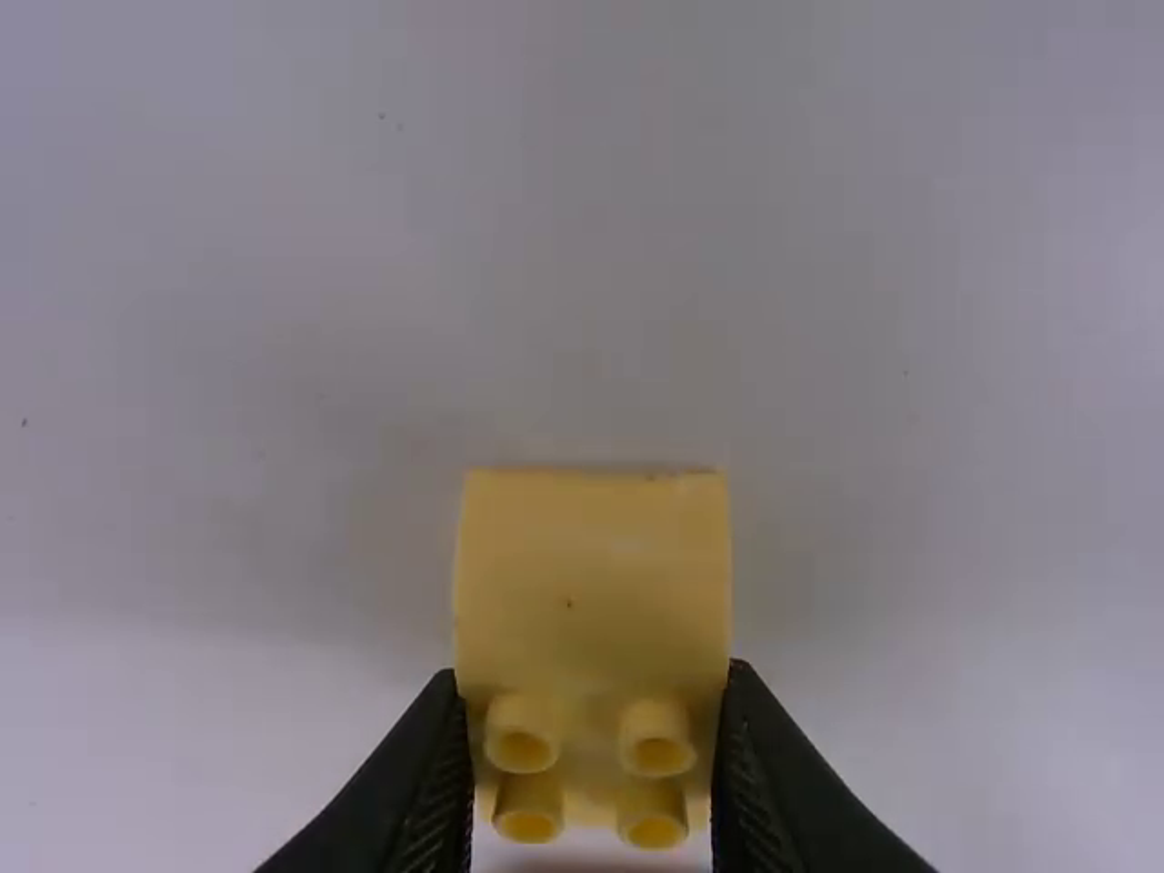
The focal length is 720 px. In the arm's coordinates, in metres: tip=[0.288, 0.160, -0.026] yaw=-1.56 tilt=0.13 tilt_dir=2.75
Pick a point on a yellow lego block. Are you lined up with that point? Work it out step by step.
Yellow lego block: at (592, 582)
Where the gripper would land: (593, 640)
Error right in the picture ≈ 0.000 m
Error up in the picture ≈ 0.021 m
Picture right, in the arm's axes = (cos(yaw), sin(yaw)) = (cos(-1.56), sin(-1.56)) = (0.011, -1.000)
Picture up, in the arm's axes = (-sin(yaw), cos(yaw)) = (1.000, 0.011)
Move = error right · picture right + error up · picture up = 0.000 · (0.011, -1.000) + 0.021 · (1.000, 0.011) = (0.021, 0.000) m
New position = tip + move = (0.288, 0.160) + (0.021, 0.000) = (0.309, 0.160) m
Length of the move = √(0.021² + 0.000²) = 0.021 m
Lined up (within 0.02 m)? 0.021 ≥ 0.02, so no
